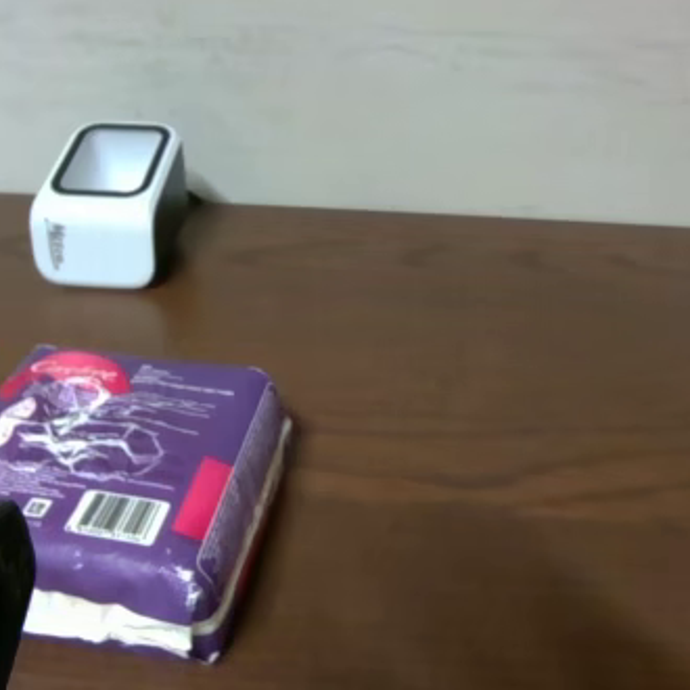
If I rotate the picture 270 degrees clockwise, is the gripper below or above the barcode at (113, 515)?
above
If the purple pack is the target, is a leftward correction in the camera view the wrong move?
no
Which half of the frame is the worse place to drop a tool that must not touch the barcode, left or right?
left
